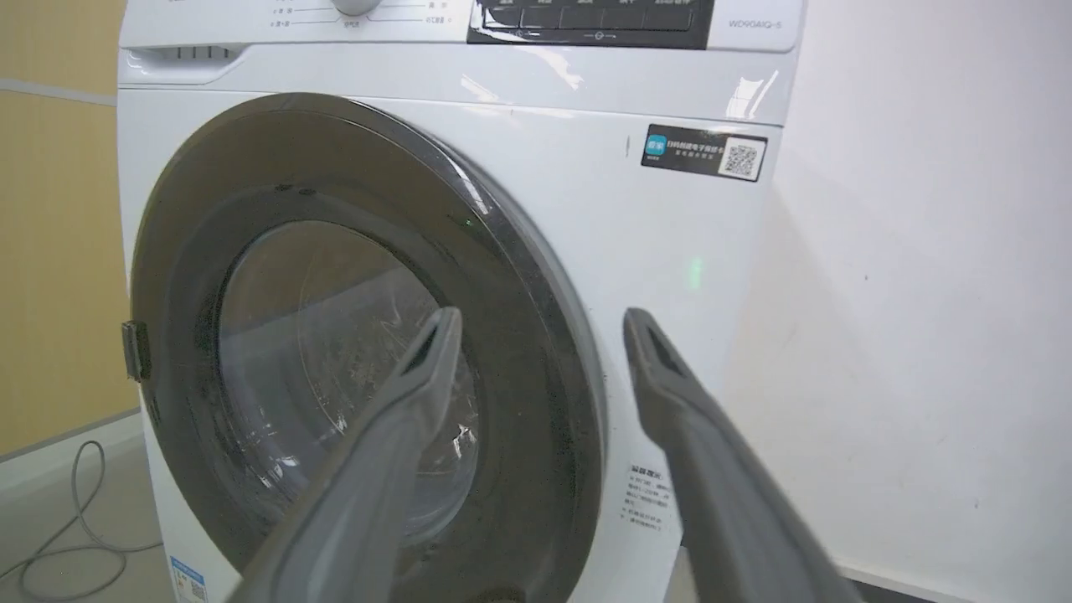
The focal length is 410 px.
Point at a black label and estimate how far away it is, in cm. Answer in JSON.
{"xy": [706, 152], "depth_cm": 23.2}
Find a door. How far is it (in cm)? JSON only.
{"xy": [318, 335], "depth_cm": 42.4}
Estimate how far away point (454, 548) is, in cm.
33.2
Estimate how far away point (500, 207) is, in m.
0.248
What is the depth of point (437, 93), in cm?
27.2
